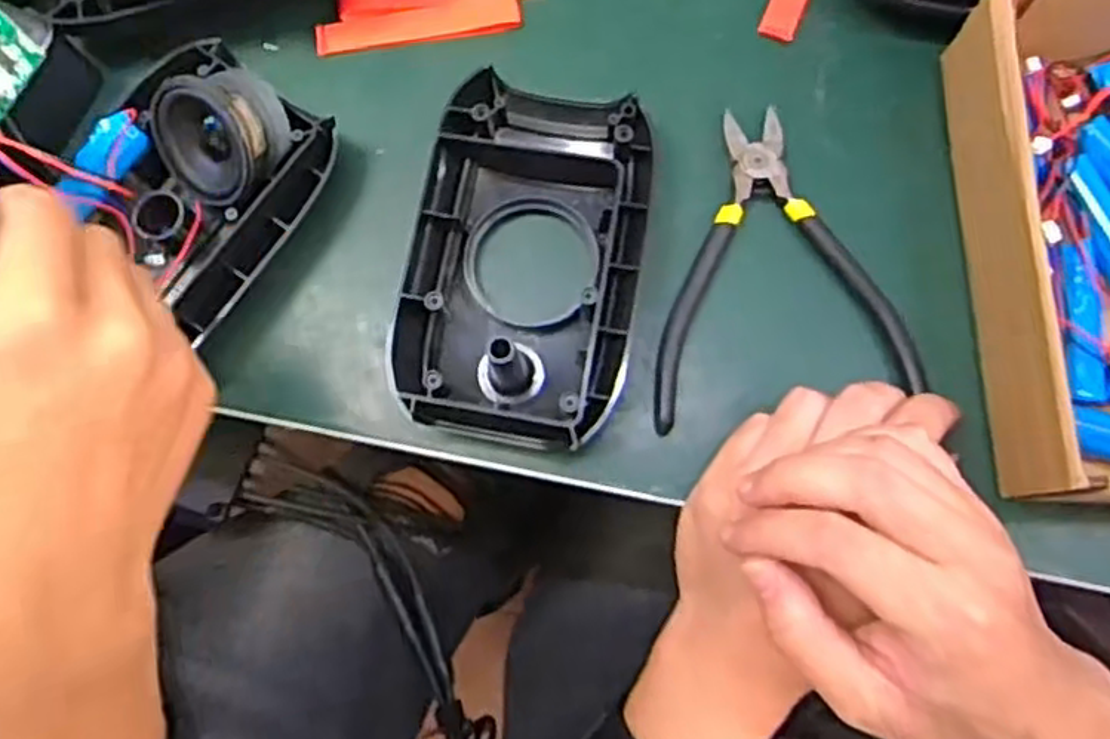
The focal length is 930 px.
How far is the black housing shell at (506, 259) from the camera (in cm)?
40.3
